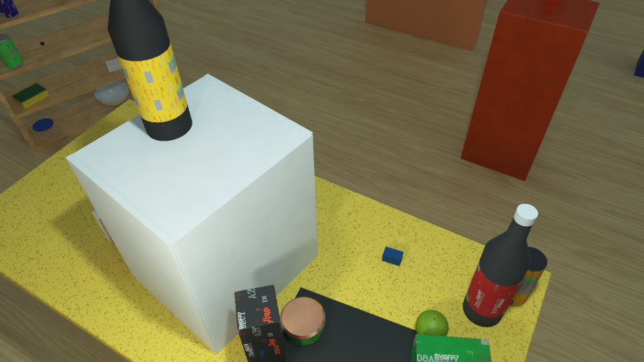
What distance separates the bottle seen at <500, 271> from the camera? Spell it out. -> Thirty-one inches
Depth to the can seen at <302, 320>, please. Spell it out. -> Thirty-five inches
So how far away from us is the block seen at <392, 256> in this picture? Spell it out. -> Forty inches
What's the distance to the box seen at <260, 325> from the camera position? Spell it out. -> Twenty-nine inches
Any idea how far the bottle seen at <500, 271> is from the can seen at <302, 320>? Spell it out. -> Fourteen inches
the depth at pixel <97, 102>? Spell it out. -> Ninety-four inches
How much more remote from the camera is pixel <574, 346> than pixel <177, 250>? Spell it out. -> Thirty-four inches
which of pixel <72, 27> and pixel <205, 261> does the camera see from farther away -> Pixel <72, 27>
